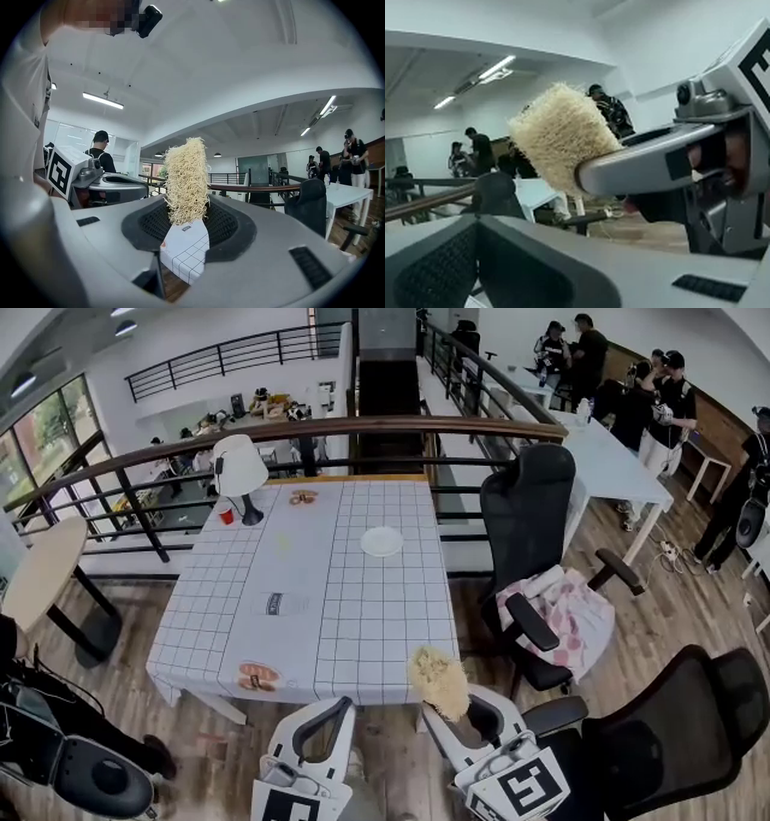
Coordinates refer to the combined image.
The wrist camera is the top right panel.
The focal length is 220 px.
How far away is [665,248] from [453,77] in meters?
5.15

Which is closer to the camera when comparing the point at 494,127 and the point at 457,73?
the point at 457,73

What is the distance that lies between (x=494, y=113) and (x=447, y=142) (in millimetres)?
1541

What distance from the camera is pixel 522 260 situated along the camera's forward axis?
8.2 cm

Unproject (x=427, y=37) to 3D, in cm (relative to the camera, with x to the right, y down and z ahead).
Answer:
(-99.2, -81.6, 114.7)

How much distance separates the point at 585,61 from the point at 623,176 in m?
3.32

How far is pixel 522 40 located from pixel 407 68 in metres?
2.99

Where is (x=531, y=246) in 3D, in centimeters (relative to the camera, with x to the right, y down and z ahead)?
(-1.5, 3.6, 8.4)

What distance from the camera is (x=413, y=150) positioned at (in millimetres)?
4581

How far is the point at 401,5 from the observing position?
941 mm

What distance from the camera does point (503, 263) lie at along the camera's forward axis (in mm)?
90

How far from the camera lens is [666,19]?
3.82 m

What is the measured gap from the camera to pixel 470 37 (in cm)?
145.1

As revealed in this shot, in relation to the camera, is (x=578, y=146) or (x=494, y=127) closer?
(x=578, y=146)

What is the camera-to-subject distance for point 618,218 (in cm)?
283.9

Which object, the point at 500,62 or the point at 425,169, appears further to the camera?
the point at 425,169

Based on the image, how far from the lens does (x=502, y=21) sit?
1.79 metres

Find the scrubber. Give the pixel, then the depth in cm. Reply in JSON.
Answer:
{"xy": [563, 140], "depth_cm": 17.6}
